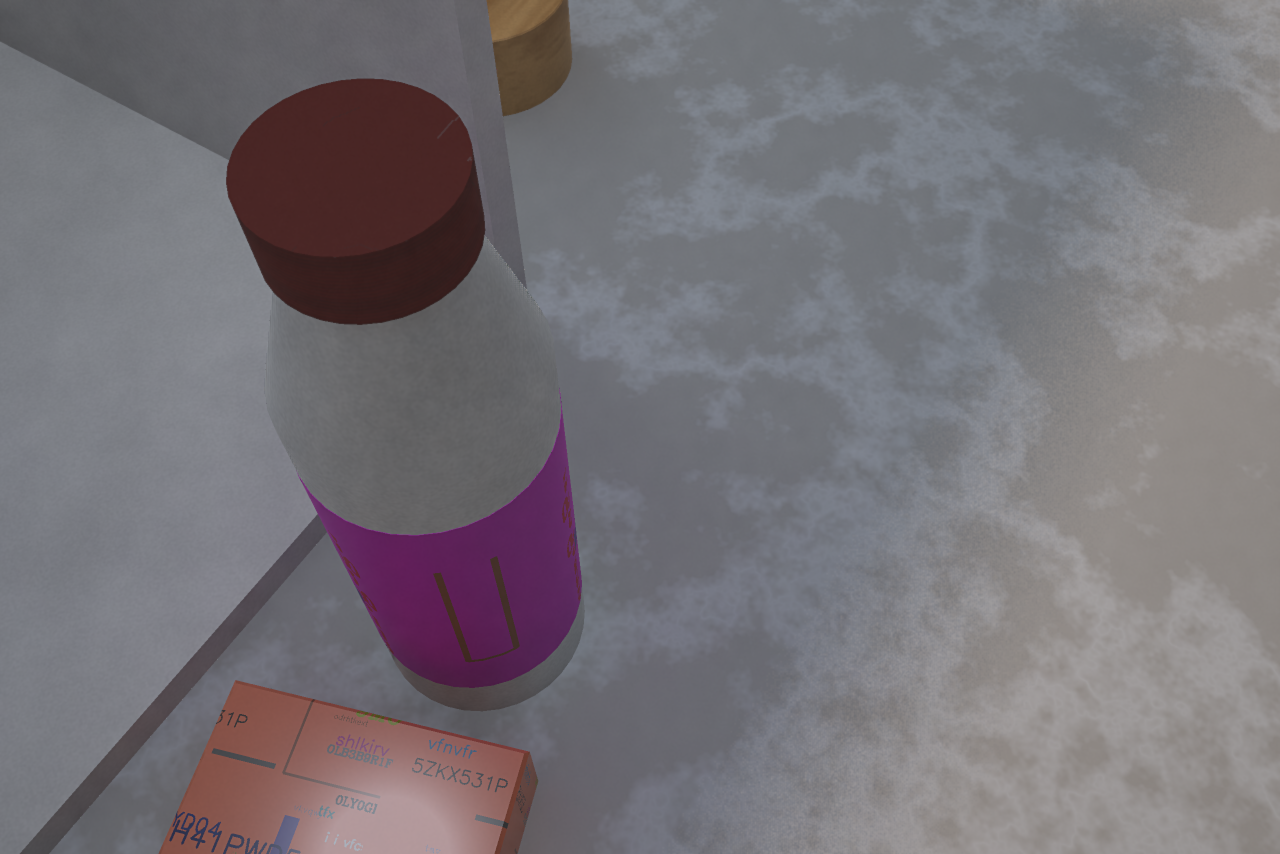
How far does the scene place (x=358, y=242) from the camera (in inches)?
5.35

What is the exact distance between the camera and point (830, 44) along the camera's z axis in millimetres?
362

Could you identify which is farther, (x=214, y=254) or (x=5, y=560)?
(x=214, y=254)

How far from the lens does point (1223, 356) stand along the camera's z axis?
0.298 m

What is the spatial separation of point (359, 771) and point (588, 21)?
24.6 centimetres

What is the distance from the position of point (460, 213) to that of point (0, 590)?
0.577 ft

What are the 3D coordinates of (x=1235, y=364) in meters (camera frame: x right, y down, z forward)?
(0.152, -0.016, 0.297)

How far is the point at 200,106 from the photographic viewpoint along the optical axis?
31.0cm

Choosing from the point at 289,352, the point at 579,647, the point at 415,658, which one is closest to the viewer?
the point at 289,352

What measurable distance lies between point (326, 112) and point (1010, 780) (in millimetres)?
188

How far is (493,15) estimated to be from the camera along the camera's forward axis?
32.8 centimetres

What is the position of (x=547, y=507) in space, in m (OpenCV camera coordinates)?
(-0.016, 0.014, 0.196)

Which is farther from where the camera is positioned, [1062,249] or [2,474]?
[1062,249]

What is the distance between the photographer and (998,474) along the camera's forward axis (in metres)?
0.280

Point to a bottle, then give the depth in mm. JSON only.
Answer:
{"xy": [414, 387], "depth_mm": 156}

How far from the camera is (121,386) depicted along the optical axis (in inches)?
11.19

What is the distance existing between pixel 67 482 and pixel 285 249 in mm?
166

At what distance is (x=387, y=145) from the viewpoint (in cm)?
14.4
